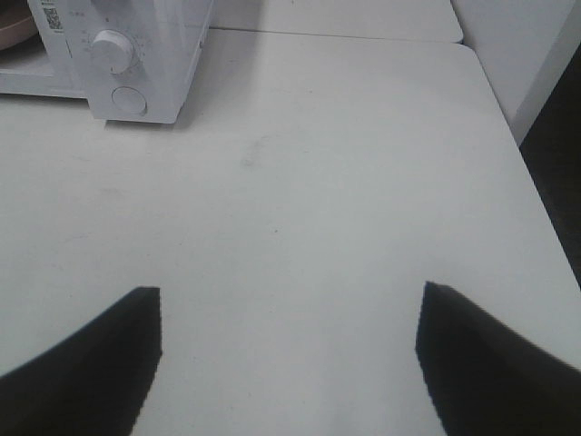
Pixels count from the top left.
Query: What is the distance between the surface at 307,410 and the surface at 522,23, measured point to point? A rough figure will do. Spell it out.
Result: five hundred three millimetres
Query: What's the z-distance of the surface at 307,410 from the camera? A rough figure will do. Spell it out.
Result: three hundred thirty-three millimetres
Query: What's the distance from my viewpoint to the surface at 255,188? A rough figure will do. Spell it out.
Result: four hundred seventy-seven millimetres
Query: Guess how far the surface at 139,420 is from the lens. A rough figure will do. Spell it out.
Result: three hundred twenty-five millimetres
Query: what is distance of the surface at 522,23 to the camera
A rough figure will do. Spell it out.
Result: five hundred fifty-one millimetres
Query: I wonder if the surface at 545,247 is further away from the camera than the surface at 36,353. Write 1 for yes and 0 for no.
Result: 1
